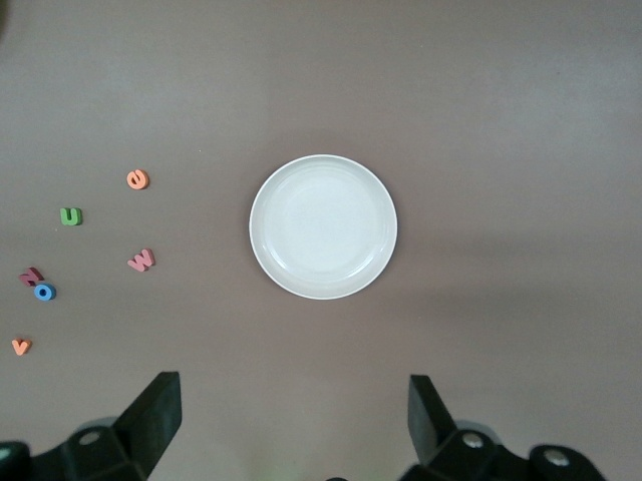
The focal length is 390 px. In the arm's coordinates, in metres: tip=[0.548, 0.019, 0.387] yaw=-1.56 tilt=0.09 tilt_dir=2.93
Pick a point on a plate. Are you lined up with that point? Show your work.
Plate: pixel (324, 215)
Where the gripper would land: (317, 230)
Offset right in the image ≈ 0.009 m
Offset up in the image ≈ 0.020 m
Image right, in the arm's axes = (cos(yaw), sin(yaw)) = (cos(-1.56), sin(-1.56)) = (0.011, -1.000)
Image up, in the arm's axes = (-sin(yaw), cos(yaw)) = (1.000, 0.011)
Move = offset right · image right + offset up · image up = 0.009 · (0.011, -1.000) + 0.020 · (1.000, 0.011) = (0.020, -0.009) m
New position = tip + move = (0.548, 0.019) + (0.020, -0.009) = (0.568, 0.010) m
Distance to move = √(0.020² + (-0.009)²) = 0.022 m
Lined up (within 0.02 m)? 0.022 ≥ 0.02, so no
